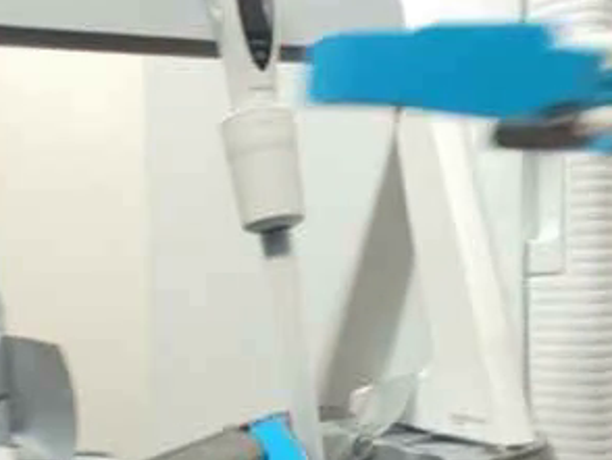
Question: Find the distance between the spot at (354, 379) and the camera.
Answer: 61.9 cm.

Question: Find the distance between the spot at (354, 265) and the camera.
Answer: 62.3 cm.

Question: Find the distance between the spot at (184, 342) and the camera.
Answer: 74.7 cm.

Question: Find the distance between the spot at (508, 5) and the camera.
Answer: 55.8 cm.

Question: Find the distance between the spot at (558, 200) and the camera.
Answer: 54.4 cm.

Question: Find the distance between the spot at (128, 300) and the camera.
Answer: 111.6 cm.

